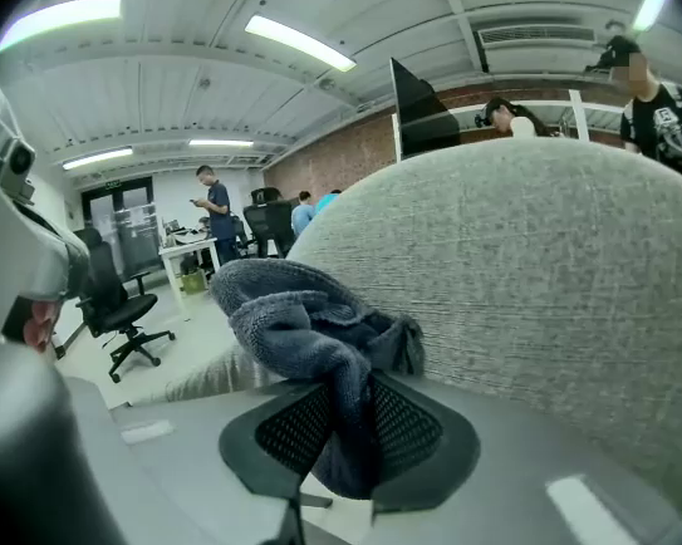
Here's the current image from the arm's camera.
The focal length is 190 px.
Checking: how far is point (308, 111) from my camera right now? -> About 2.80 m
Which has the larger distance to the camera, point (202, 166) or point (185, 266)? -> Point (185, 266)
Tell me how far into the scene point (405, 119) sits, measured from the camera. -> About 0.83 m
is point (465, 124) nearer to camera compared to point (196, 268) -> Yes
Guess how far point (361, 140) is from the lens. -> About 2.79 m
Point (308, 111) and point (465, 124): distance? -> About 2.57 m
